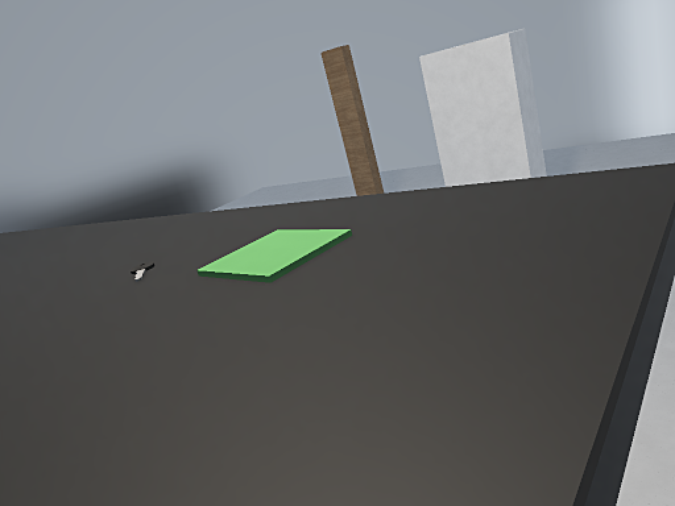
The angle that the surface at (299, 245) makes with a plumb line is 90 deg.
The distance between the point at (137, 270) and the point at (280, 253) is 15 cm.
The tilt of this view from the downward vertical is 73 deg.
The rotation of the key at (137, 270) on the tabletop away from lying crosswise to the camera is 78 deg.
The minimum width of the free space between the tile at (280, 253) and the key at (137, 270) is 6 cm.
